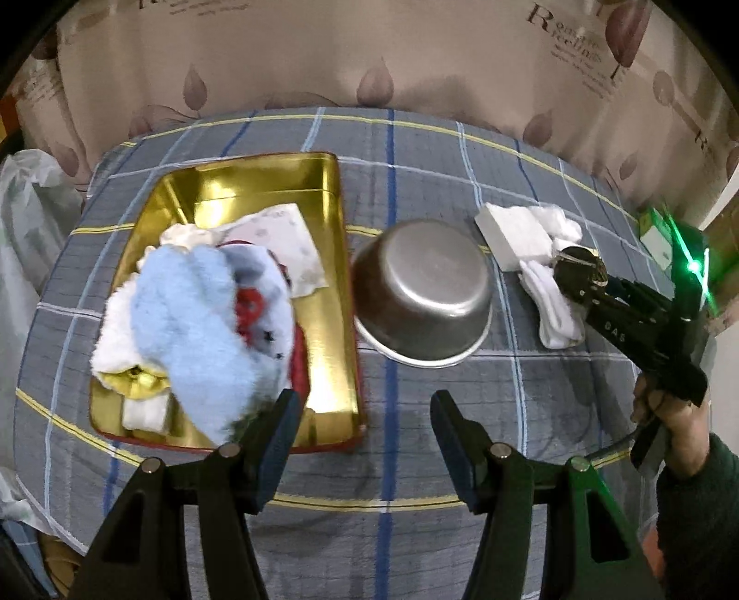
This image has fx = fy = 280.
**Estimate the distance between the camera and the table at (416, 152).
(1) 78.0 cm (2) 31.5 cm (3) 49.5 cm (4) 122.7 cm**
(2) 31.5 cm

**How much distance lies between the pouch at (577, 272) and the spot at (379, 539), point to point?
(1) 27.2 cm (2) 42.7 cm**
(1) 27.2 cm

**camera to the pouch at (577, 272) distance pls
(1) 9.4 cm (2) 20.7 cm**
(2) 20.7 cm

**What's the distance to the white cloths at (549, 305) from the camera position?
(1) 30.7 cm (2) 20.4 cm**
(2) 20.4 cm

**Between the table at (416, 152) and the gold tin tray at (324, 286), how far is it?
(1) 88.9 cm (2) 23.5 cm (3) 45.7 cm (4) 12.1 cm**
(2) 23.5 cm

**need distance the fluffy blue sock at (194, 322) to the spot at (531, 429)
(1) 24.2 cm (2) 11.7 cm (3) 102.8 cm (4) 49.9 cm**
(1) 24.2 cm

